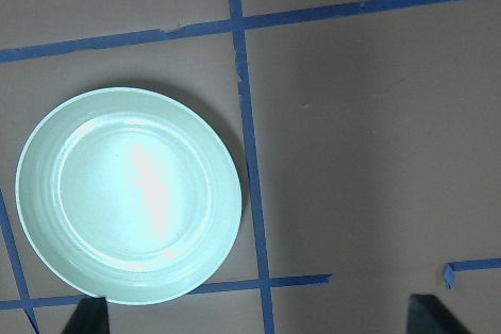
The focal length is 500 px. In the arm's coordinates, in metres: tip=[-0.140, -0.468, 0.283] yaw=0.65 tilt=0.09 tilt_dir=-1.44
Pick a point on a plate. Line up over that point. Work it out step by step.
Plate: pixel (129, 190)
Spot straight below the gripper: (255, 139)
Gap right in the image ≈ -0.114 m
Gap up in the image ≈ -0.044 m
Image right, in the arm's axes = (cos(yaw), sin(yaw)) = (cos(0.65), sin(0.65)) = (0.796, 0.605)
Image up, in the arm's axes = (-sin(yaw), cos(yaw)) = (-0.605, 0.796)
Move = gap right × image right + gap up × image up = -0.114 × (0.796, 0.605) + (-0.044) × (-0.605, 0.796) = (-0.064, -0.104) m
New position = tip + move = (-0.140, -0.468) + (-0.064, -0.104) = (-0.204, -0.572) m
Distance to move = √((-0.064)² + (-0.104)²) = 0.122 m
Lined up before moving (within 0.02 m)? 0.122 ≥ 0.02, so no
